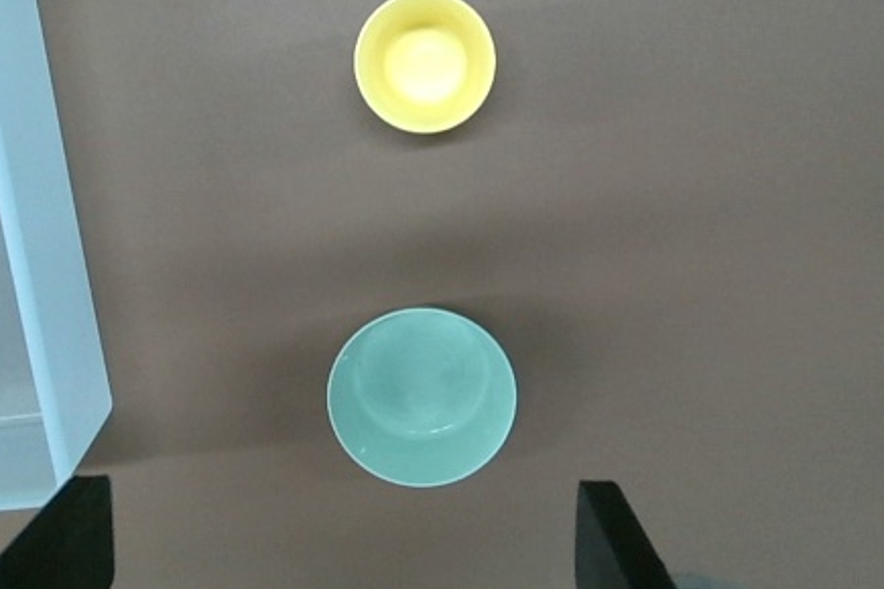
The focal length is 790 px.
Tell me whether the yellow cup needs to go down or up in the image to reach the pale green bowl seen at (421, 395). -> down
Is the gripper opening of 7 cm wide enough to fit around the pale green bowl seen at (421, 395)? (Y/N) -> N
